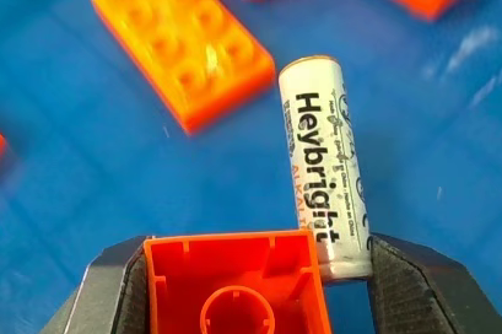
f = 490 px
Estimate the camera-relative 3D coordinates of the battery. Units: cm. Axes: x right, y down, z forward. (3.2, -1.2, 10.7)
